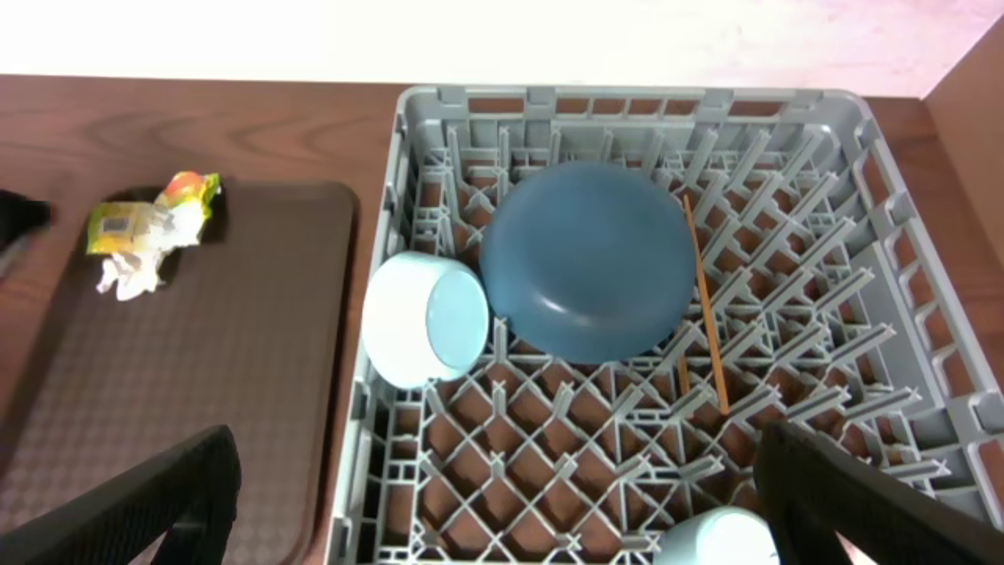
Q: After the wrist spins the camera 360 degrees about its viewing axis, where does the white rounded dish @ (714, 539) appear, right or left?
a: right
b: left
A: a
Q: If the ratio of the length of the light blue cup to the length of the upturned dark blue bowl @ (589, 258) were reported as greater than 1, would that be an error?
a: no
b: yes
A: b
Q: Is it a mistake to try to cover the upturned dark blue bowl @ (589, 258) with a cloth cut exactly to the outline of the light blue cup?
a: yes
b: no
A: a
